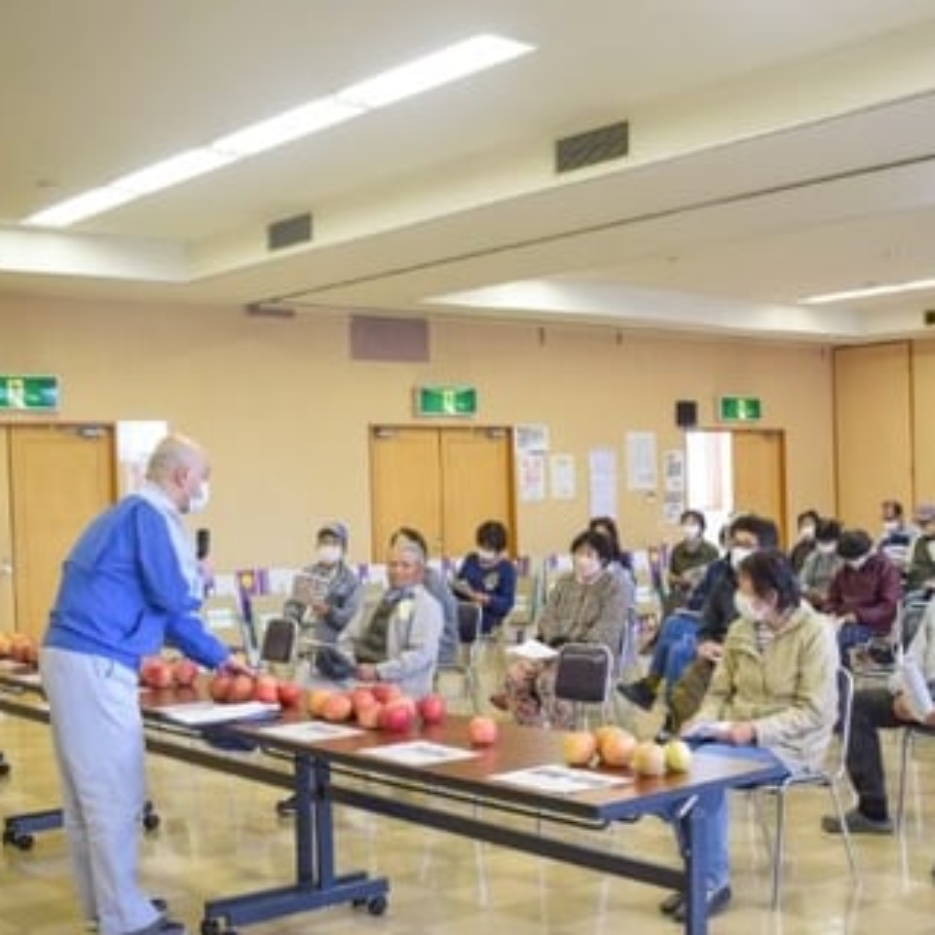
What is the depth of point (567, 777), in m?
3.391
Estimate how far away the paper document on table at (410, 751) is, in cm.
383.0
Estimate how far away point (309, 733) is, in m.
4.195
